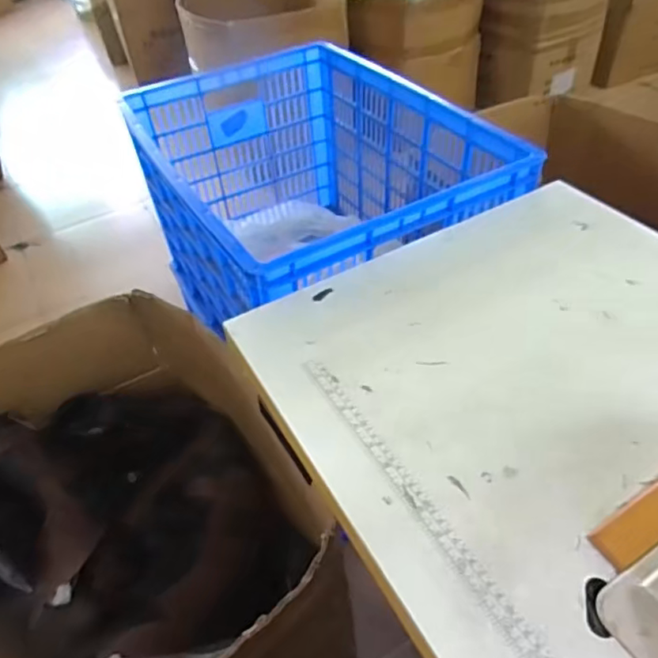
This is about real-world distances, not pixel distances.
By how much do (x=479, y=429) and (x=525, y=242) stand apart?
1.038ft

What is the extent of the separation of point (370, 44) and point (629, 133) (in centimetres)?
128.4

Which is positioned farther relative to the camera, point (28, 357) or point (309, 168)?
point (309, 168)

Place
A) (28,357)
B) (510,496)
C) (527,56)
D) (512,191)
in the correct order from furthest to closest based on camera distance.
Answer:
(527,56), (28,357), (512,191), (510,496)

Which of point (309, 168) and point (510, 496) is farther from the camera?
point (309, 168)

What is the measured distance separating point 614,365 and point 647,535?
193mm

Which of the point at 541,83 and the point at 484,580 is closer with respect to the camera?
the point at 484,580

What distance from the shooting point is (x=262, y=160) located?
52.75 inches

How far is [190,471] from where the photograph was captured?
1057 mm

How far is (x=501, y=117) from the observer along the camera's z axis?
56.52 inches

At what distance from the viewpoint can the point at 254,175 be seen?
1.348 meters

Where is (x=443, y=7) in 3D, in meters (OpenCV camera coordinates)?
(0.448, -1.261, 2.175)

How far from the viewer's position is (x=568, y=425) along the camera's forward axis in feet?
1.739

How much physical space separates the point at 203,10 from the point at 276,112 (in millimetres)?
1478

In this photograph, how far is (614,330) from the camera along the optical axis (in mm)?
607

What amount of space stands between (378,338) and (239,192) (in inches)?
32.93

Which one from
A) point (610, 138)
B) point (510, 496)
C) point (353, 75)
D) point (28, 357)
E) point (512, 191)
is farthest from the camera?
point (610, 138)

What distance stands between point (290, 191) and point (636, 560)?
1.179m

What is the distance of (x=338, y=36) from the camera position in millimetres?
2226

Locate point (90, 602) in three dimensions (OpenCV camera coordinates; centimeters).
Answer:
(-37.7, 43.1, 87.5)

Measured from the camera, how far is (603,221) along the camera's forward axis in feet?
2.441

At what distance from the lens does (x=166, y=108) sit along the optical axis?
1.143 m

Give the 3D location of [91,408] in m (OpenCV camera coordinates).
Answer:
(-0.443, 0.148, 1.033)
